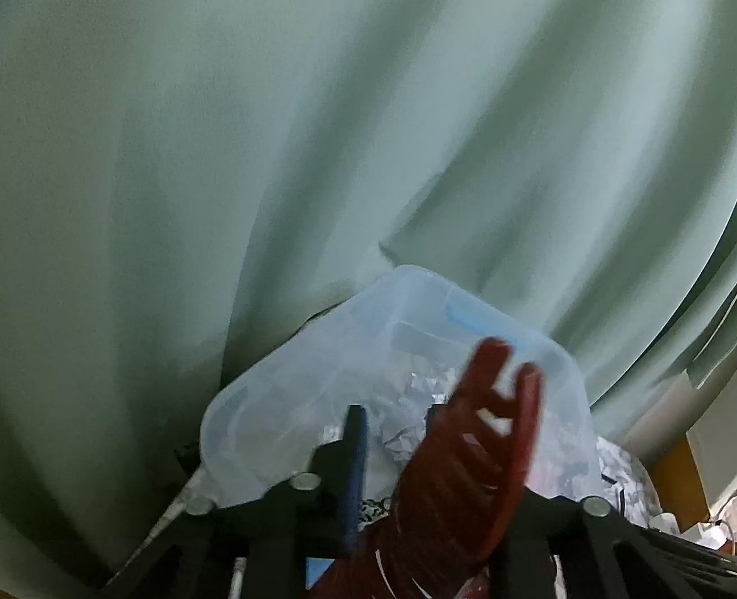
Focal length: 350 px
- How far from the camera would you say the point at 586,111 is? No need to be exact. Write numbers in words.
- Two hundred ninety-nine millimetres.
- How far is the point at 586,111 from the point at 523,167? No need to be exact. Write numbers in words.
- One hundred eleven millimetres.
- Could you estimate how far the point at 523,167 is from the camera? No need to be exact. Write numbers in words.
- Three hundred sixty-one millimetres.
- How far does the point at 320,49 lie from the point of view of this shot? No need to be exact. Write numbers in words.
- Two hundred fifty-seven millimetres.
